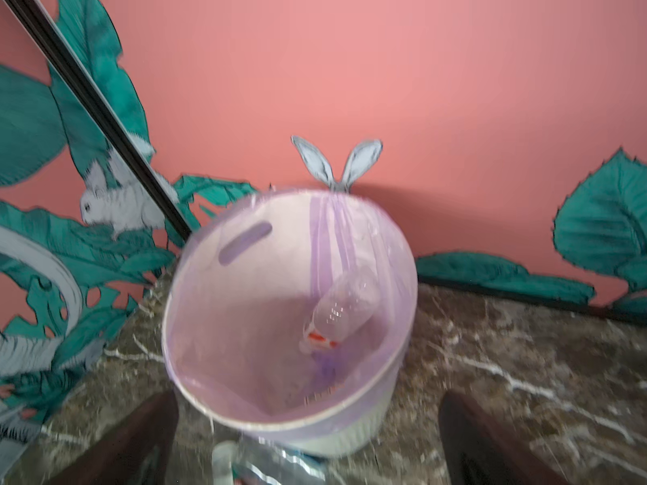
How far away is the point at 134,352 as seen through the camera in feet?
1.952

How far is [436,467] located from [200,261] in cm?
42.6

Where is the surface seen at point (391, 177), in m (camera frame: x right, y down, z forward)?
(0.119, -0.107, 0.497)

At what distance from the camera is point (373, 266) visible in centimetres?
38.1

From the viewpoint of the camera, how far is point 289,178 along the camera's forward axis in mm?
577

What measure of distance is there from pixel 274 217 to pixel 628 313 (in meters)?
0.634

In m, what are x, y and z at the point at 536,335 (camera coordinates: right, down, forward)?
(0.365, 0.150, 0.492)

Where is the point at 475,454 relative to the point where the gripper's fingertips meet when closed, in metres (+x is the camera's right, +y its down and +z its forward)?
(0.048, 0.000, -0.019)

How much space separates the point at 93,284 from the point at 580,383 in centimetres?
97.8

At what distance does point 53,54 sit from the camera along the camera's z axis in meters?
0.507

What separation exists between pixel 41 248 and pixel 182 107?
401 millimetres

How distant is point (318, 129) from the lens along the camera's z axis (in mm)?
479

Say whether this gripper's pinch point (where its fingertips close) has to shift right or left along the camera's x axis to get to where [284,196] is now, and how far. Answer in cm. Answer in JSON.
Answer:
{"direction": "left", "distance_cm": 4.7}

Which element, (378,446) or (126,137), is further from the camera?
(126,137)

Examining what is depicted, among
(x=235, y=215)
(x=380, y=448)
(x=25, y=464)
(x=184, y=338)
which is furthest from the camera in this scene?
(x=25, y=464)

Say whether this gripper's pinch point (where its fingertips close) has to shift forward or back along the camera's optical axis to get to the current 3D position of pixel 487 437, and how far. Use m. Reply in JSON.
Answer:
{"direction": "back", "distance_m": 0.022}

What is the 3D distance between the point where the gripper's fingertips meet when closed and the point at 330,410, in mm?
116

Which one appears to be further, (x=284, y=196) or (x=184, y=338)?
(x=284, y=196)

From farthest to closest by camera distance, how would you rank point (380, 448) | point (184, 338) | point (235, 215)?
1. point (380, 448)
2. point (235, 215)
3. point (184, 338)

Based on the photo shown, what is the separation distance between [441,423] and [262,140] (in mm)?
529

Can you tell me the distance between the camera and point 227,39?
424 mm

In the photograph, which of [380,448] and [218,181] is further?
[218,181]

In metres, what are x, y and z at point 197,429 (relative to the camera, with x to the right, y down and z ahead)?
(-0.230, 0.318, 0.473)

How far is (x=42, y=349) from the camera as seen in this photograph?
0.542 meters

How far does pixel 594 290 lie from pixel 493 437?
62.1 centimetres

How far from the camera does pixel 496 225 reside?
1.616 ft

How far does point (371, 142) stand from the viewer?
466 millimetres
